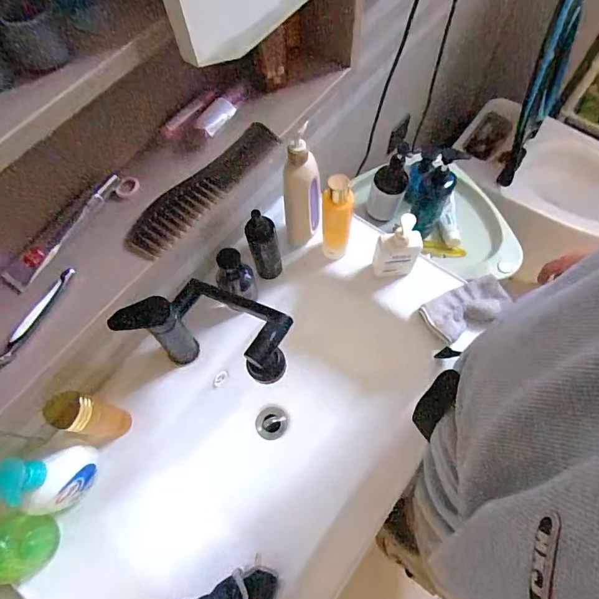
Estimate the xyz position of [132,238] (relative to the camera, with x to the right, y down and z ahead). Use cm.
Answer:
(-16.3, -6.0, 40.9)

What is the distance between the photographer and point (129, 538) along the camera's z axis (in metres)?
0.652

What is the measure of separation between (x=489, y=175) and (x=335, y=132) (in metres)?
0.714

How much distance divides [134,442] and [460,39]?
137.2 cm

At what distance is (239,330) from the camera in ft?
2.437

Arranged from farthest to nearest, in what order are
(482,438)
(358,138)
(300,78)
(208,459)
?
(358,138) > (208,459) > (300,78) > (482,438)

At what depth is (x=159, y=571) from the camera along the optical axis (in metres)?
0.652

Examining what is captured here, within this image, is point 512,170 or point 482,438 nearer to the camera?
point 482,438

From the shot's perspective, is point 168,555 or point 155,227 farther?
point 168,555

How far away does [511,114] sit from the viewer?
148.7 centimetres

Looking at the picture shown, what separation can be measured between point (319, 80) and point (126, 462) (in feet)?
2.075

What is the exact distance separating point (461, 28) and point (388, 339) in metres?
1.015

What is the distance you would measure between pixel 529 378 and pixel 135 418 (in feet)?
1.973

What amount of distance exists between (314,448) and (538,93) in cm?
103.9

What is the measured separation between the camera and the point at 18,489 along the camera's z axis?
0.500 metres

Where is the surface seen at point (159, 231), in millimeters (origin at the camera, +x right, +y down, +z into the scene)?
(-139, -67, 415)

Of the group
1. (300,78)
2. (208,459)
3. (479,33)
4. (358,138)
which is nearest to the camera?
(300,78)

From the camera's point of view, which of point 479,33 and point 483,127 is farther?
point 483,127

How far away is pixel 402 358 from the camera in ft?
2.404

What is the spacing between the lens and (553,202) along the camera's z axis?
1281 mm

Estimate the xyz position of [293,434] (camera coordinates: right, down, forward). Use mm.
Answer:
(-11, 258, 799)

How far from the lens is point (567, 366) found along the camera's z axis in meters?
0.285

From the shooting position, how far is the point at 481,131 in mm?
1483
